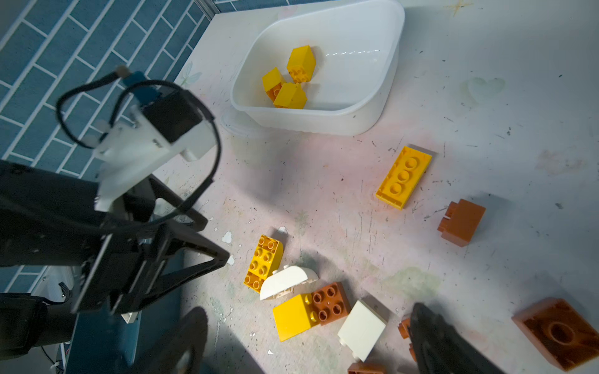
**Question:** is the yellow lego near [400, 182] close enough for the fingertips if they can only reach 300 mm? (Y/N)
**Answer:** Y

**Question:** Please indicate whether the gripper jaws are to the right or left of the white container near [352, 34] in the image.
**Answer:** left

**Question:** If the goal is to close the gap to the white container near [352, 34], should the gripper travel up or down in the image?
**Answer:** up

